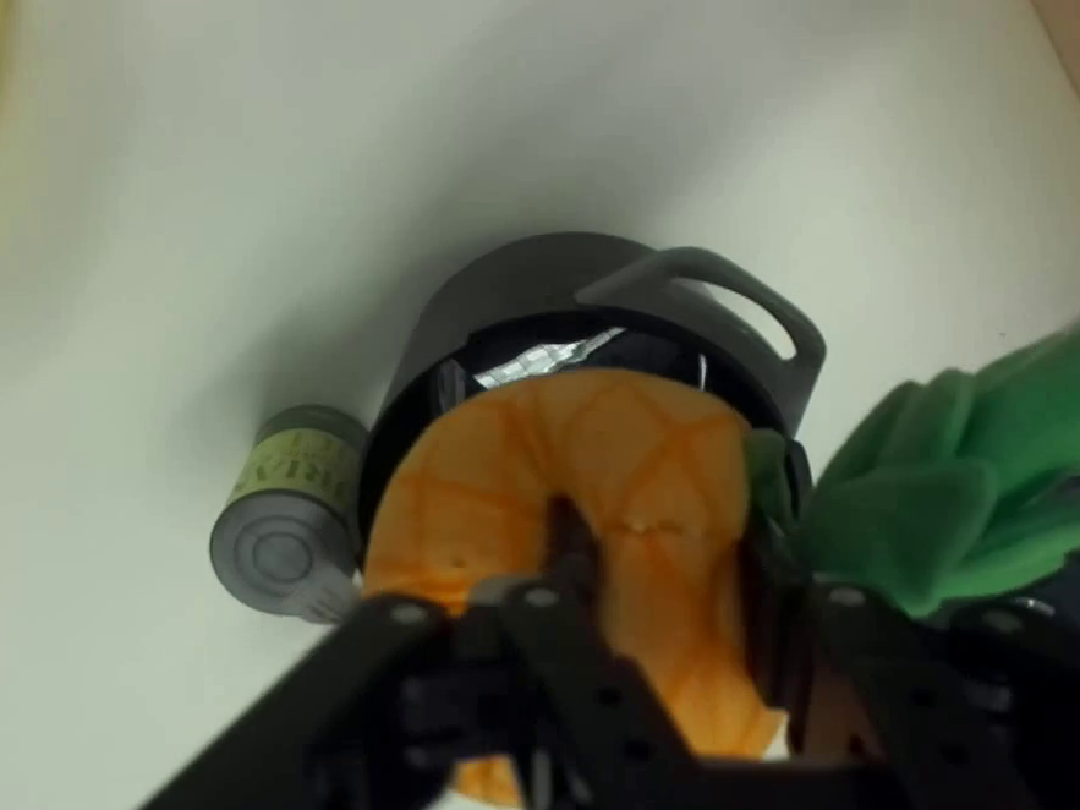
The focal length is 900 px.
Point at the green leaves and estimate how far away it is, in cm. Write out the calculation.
Pixel: (992, 464)
Endpoints: (961, 371), (1032, 581)
Apparent size = √((1032 − 961)² + (581 − 371)²) = 222 px
Physical size ≈ 3.5 cm
Distance = focal length × physical size ÷ apparent size = 900 × 3.5 ÷ 222 = 14.2 cm
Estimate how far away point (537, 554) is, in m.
0.155
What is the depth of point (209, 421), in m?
0.317
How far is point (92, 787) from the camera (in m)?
0.399
